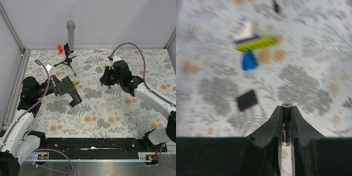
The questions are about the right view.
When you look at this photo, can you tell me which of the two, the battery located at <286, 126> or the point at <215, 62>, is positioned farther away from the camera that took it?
The point at <215, 62>

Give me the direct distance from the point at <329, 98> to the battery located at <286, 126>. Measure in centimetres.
About 19.8 cm

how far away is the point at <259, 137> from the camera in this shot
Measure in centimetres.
About 7.7 cm

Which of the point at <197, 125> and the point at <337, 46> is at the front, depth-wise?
The point at <337, 46>

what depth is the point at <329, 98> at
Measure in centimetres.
About 28.9 cm

